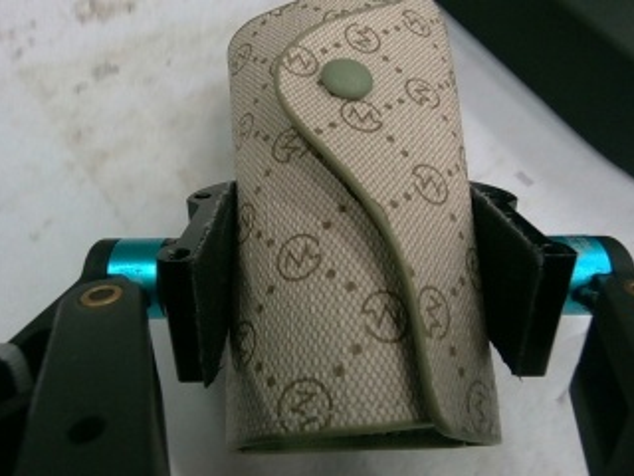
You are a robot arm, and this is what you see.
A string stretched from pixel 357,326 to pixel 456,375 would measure 1.9 cm.
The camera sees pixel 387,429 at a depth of 7.8 cm.
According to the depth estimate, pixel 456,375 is 7.4 cm from the camera.
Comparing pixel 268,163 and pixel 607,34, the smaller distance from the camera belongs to pixel 268,163.
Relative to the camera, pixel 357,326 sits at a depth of 7.9 cm.
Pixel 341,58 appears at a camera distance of 9.0 cm.
